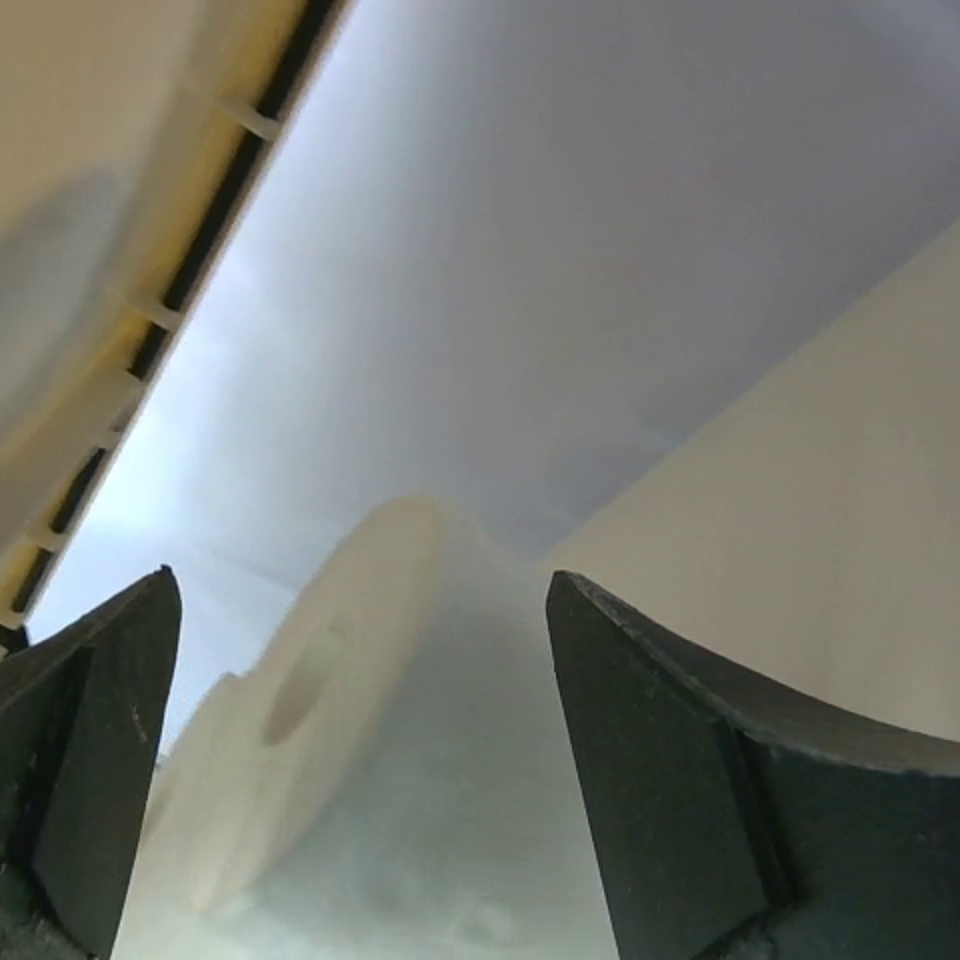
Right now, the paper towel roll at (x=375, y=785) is 0.03m from the gripper tips.
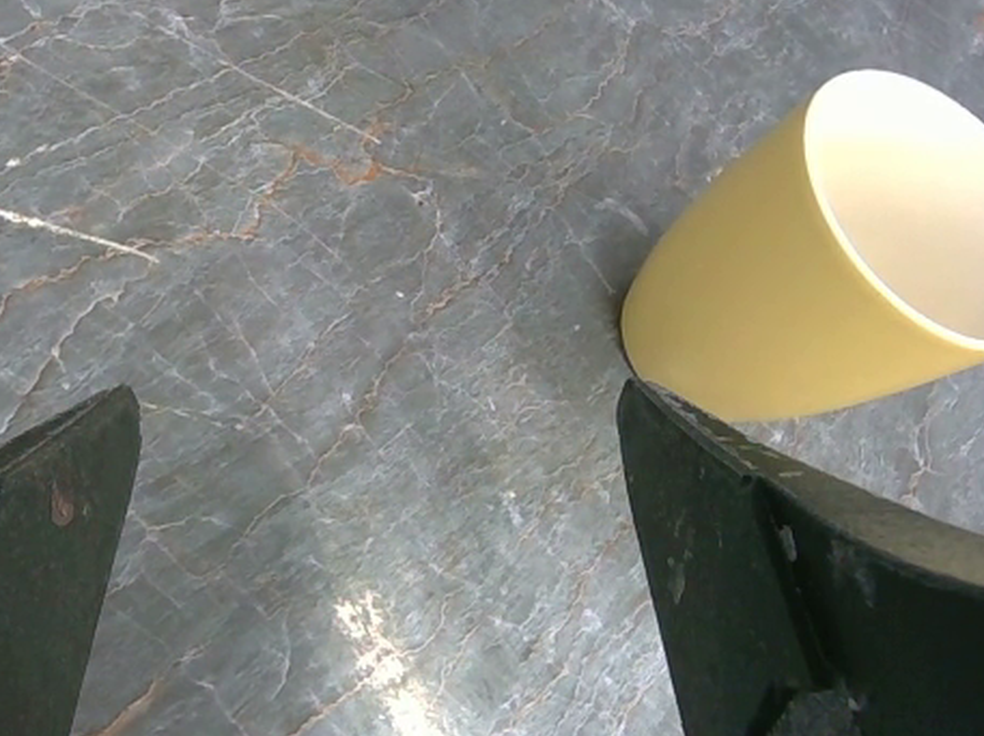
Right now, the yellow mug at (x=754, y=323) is 0.12m from the gripper tips.
